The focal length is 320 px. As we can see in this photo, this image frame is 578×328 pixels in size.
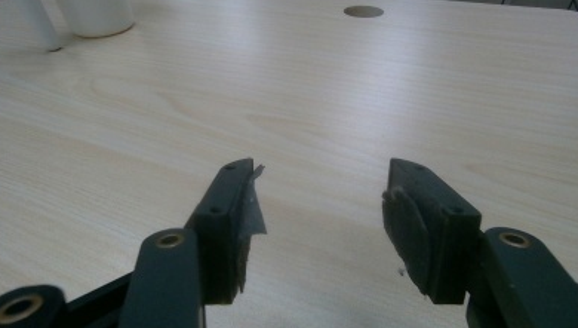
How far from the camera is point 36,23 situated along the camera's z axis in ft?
1.018

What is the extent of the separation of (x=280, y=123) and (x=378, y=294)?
132 mm

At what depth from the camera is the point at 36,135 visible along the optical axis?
0.743ft

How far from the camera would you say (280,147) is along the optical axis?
0.683 feet

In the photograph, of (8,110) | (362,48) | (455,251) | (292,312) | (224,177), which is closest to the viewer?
(455,251)

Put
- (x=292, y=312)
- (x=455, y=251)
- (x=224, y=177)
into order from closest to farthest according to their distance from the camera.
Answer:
1. (x=455, y=251)
2. (x=224, y=177)
3. (x=292, y=312)

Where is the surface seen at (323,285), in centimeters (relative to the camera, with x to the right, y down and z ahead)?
(1.5, 5.2, 13.8)

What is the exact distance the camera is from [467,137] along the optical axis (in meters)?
0.209

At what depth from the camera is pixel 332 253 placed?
15.0 cm

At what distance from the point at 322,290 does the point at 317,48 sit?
251 millimetres

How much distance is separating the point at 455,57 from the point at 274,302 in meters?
0.280

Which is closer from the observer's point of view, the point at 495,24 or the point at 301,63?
the point at 301,63

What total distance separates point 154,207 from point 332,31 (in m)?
0.275

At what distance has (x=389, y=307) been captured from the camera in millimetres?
130

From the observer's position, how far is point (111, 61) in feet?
1.028

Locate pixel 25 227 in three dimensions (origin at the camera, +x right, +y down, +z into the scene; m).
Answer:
(-0.136, 0.033, 0.166)

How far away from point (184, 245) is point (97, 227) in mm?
126

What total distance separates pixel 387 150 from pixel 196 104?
14.7 cm

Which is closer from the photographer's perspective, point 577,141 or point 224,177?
point 224,177

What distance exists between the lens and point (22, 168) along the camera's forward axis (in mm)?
200

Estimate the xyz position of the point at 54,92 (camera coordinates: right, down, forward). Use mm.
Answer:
(-198, -60, 271)

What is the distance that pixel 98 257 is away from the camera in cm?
15.2

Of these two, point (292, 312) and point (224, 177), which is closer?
point (224, 177)
